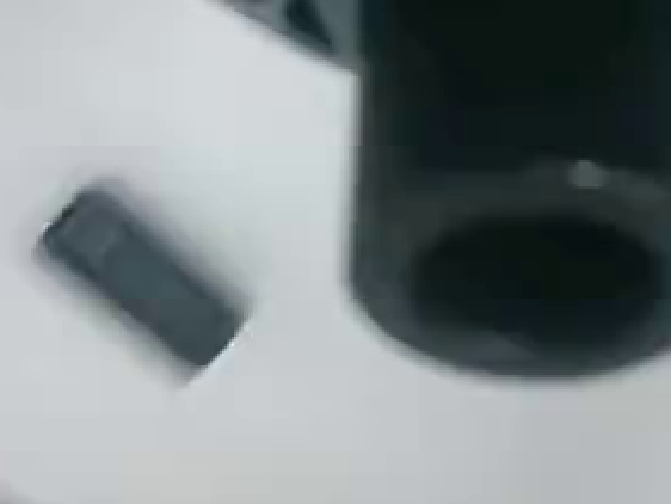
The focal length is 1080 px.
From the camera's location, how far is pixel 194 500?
1.014 ft

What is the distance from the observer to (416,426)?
305 millimetres

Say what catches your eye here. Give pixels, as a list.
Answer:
- black sleeve (533,127)

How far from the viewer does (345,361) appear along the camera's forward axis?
309 mm

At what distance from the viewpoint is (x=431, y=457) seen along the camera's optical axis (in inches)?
11.93

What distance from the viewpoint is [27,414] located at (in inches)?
12.49

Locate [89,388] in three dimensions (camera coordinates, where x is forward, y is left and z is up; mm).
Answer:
(315, 69, -38)

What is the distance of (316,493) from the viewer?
1.001ft

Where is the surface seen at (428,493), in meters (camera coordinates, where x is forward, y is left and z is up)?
(0.302, -0.026, -0.067)

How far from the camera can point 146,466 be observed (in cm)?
31.2

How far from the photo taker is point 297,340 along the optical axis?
1.023ft
